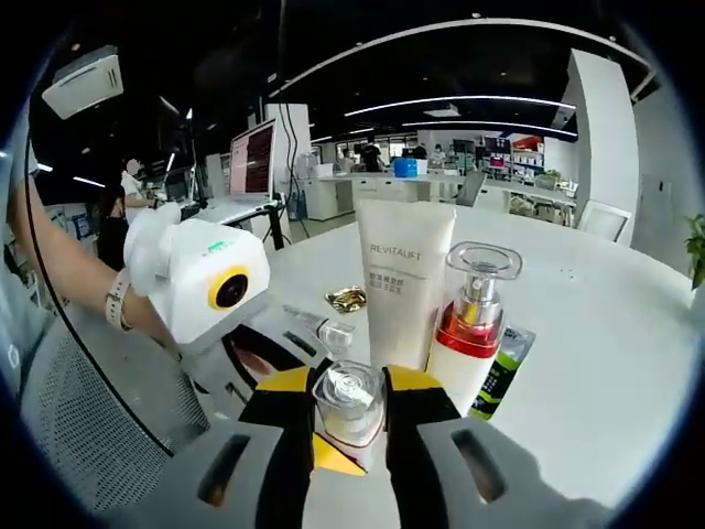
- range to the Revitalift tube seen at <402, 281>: 12.7 cm
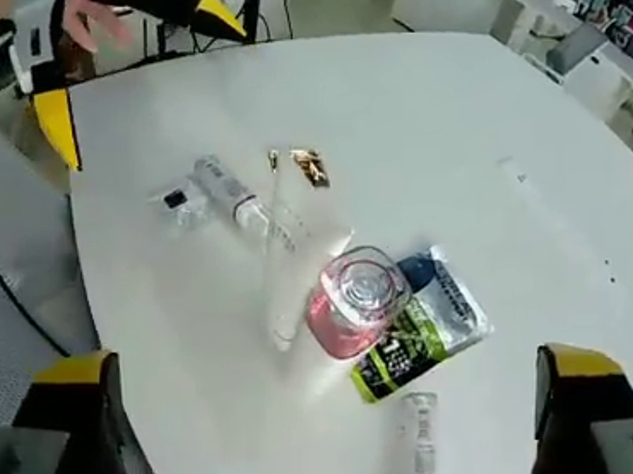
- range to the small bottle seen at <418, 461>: 23.0 cm
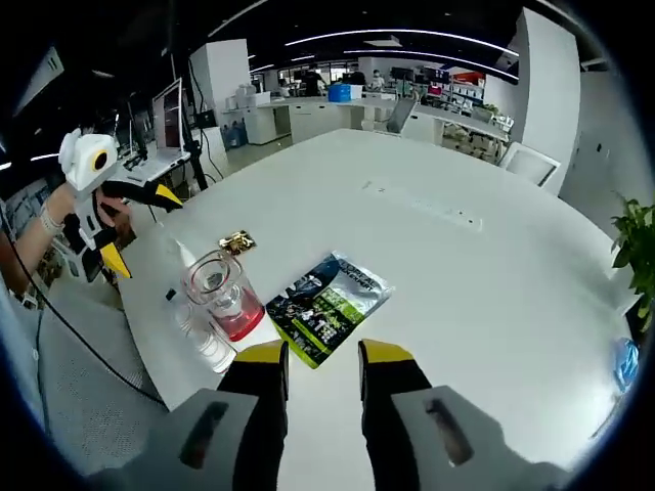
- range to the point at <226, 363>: 14.6 cm
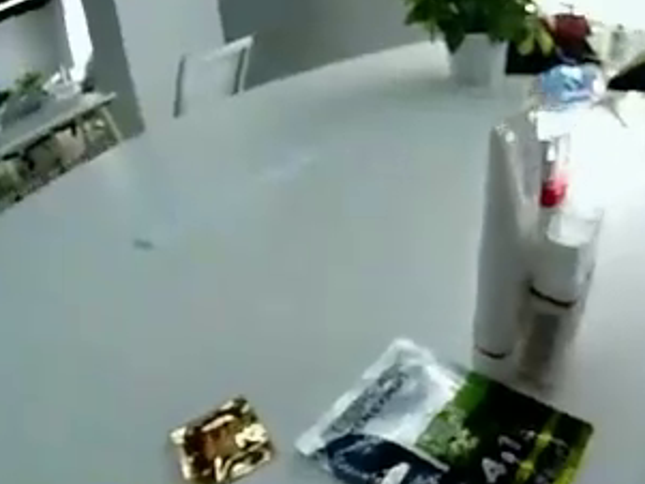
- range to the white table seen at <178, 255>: 50.5 cm
